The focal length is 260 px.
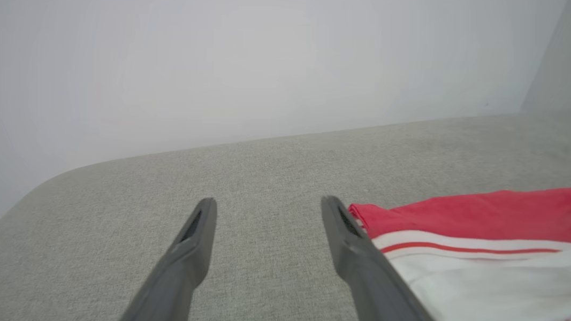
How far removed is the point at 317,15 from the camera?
1.584ft

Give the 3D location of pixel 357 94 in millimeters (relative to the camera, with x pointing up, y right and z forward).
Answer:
(142, 153, 580)

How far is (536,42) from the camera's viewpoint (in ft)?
1.975

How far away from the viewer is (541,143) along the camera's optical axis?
13.36 inches

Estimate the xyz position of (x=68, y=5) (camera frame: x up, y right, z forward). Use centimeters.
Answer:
(25.0, -34.8, 39.1)

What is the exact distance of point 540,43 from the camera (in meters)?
0.606

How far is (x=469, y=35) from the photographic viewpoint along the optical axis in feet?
1.845

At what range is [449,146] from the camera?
34.0cm

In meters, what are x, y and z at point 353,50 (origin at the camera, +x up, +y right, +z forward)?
(0.219, 0.133, 0.530)

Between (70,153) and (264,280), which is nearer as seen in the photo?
(264,280)

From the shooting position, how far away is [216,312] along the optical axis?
178mm

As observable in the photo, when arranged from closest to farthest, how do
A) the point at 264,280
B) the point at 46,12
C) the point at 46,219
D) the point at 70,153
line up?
the point at 264,280 → the point at 46,219 → the point at 46,12 → the point at 70,153

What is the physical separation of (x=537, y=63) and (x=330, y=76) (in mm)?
511

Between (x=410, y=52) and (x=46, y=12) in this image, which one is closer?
(x=46, y=12)

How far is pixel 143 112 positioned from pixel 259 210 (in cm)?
38.7

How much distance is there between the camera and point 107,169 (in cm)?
38.0

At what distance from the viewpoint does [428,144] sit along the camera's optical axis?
0.353m

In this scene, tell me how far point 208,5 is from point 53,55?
0.937 ft

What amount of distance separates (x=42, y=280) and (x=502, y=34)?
854mm

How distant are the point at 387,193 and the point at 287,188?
0.101m

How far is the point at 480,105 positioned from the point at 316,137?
1.656 ft

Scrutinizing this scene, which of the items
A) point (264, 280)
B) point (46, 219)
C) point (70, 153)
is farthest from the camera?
point (70, 153)

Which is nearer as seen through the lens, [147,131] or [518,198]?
[518,198]
